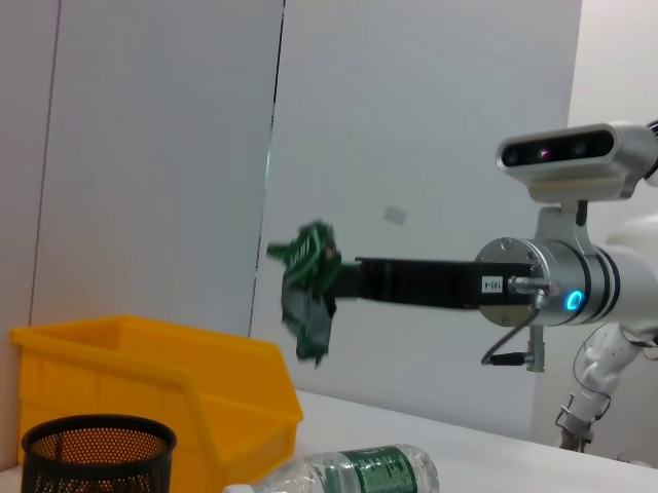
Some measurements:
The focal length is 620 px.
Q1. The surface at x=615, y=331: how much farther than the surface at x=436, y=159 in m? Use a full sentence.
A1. Behind the surface at x=436, y=159, at a greater camera distance, sits the surface at x=615, y=331, by 1.039 meters.

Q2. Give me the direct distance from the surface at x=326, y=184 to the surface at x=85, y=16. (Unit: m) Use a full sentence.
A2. The segment joining the surface at x=326, y=184 and the surface at x=85, y=16 has a length of 0.402 meters.

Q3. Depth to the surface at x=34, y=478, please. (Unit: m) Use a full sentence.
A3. The depth at the surface at x=34, y=478 is 0.322 meters.

